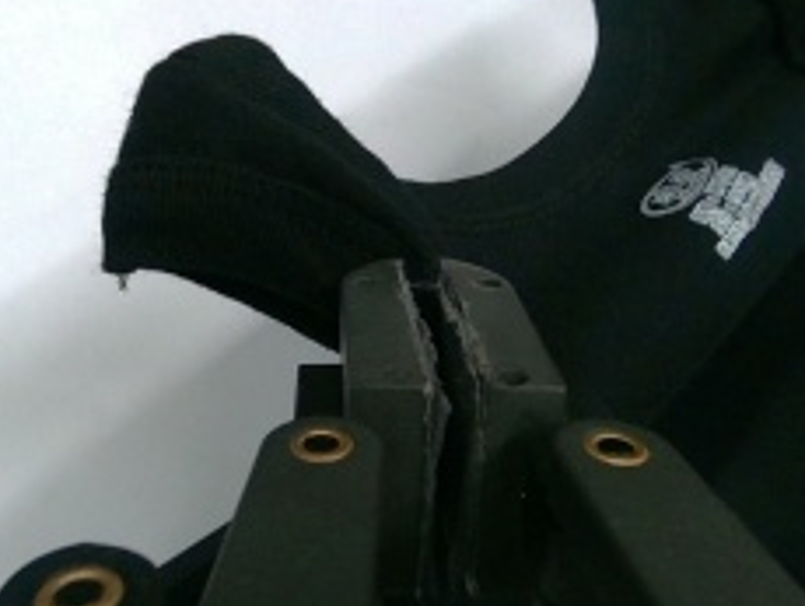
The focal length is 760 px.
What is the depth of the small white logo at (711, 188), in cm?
13.8
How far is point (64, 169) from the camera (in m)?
0.26
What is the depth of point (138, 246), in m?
0.11
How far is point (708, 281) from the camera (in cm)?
13.0
